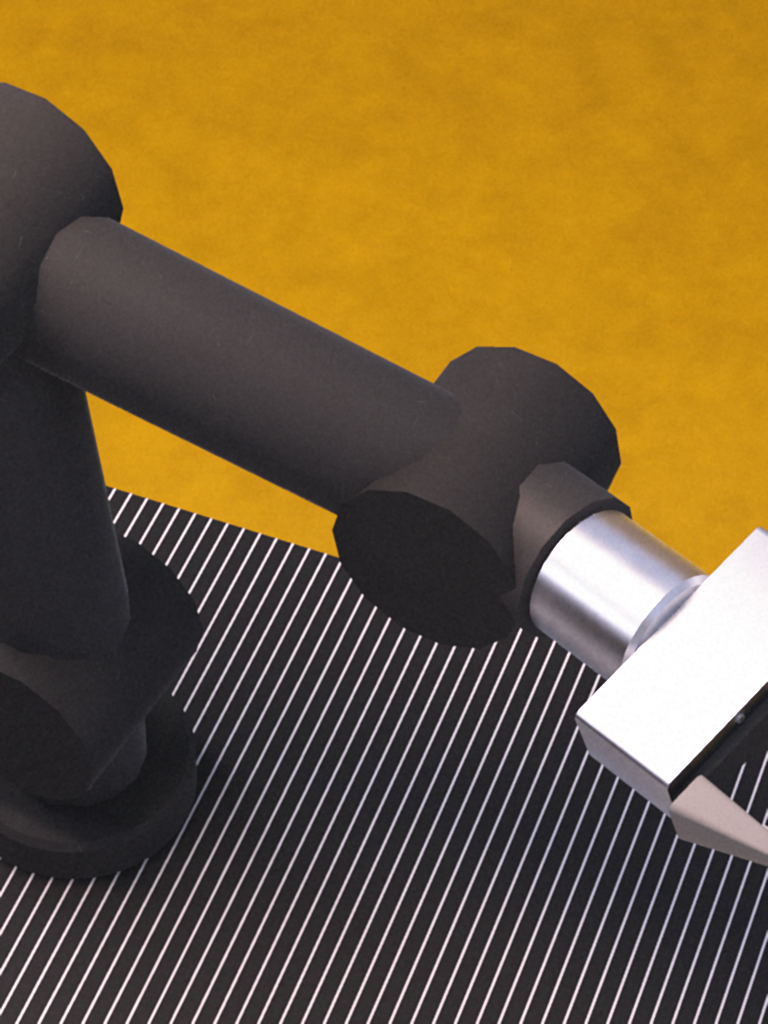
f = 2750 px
Query: Need depth of the point at 679,222 from the camera.
Result: 3.17 metres
Query: If I'm looking through this camera, how far away is the point at 618,881?
Result: 1.60 metres
Query: Judging from the image, how far is the point at 165,723 from the point at 602,466?
Result: 0.36 metres
